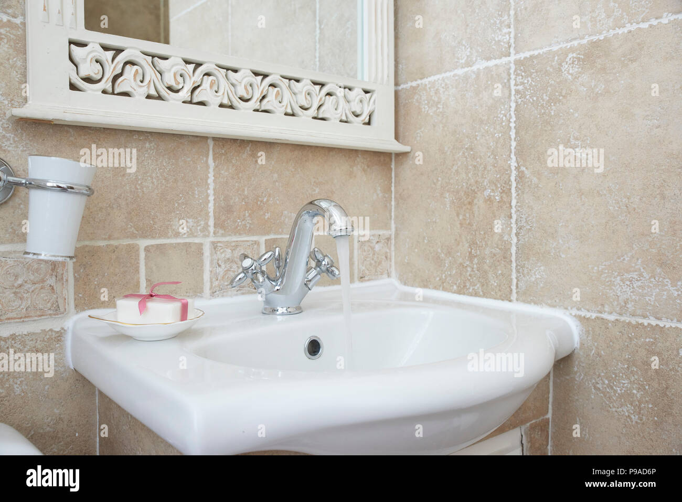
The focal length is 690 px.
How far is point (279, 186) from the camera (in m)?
1.034
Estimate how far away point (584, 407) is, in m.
0.913
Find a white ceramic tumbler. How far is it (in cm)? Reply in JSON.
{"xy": [55, 208], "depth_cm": 74.5}
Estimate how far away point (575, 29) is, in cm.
90.1
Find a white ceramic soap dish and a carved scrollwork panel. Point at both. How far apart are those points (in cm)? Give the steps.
White ceramic soap dish: pixel (150, 329), depth ≈ 74.7 cm
Carved scrollwork panel: pixel (213, 86), depth ≈ 93.8 cm
Offset in the image plane ≈ 30.9 cm
Depth offset = 93.8 - 74.7 = 19.1 cm
Total distance = √(offset in the image plane² + depth offset²) = √(30.9² + 19.1²) = 36.3 cm
